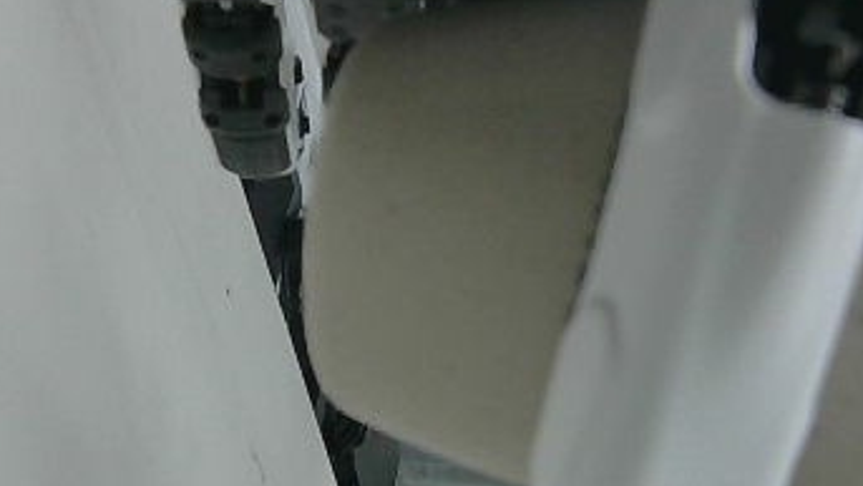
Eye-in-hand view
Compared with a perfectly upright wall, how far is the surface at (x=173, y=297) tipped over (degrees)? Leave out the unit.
90
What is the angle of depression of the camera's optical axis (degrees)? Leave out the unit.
9
